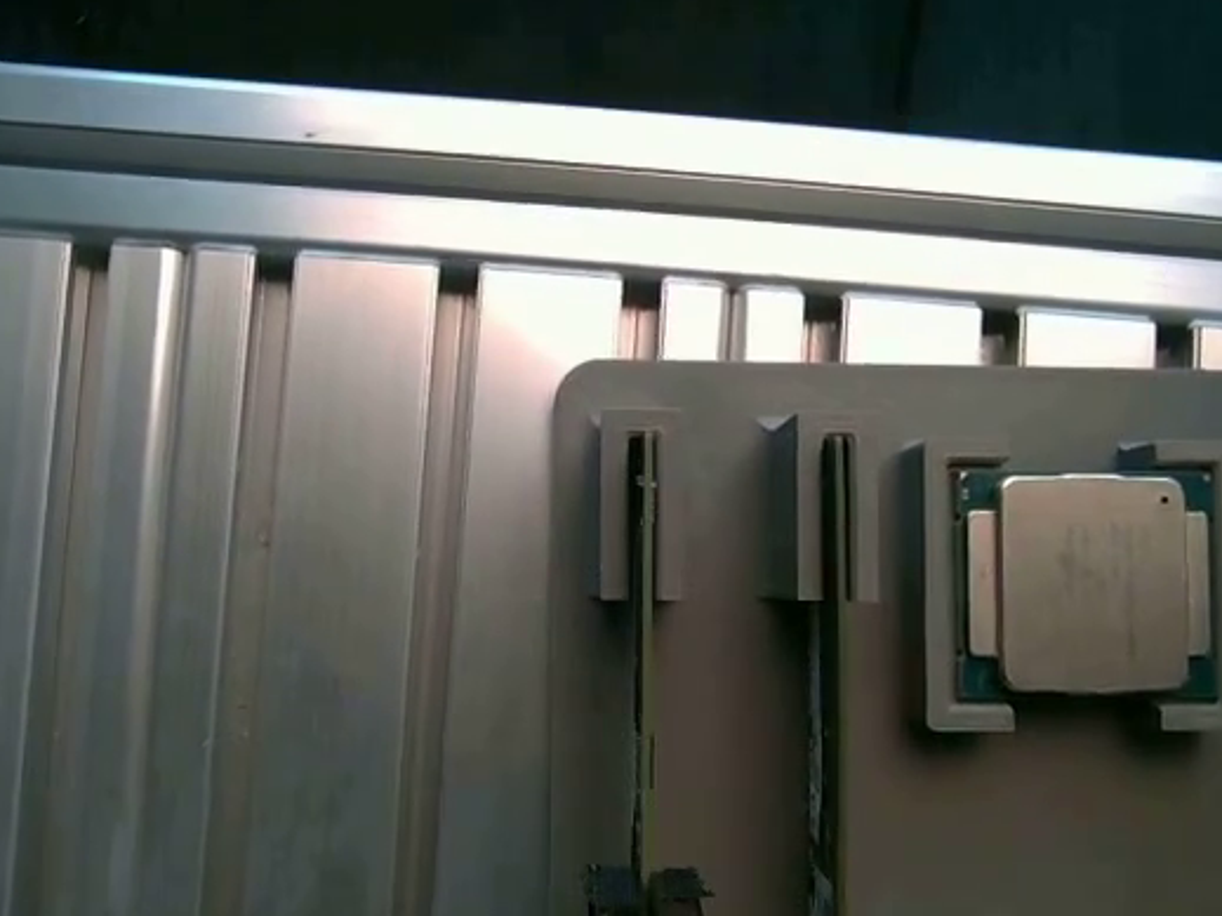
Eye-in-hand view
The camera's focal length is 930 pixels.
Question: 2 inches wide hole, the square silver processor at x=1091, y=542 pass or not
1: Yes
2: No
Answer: 1: Yes

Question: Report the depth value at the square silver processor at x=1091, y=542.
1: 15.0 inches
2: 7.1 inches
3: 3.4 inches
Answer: 2: 7.1 inches

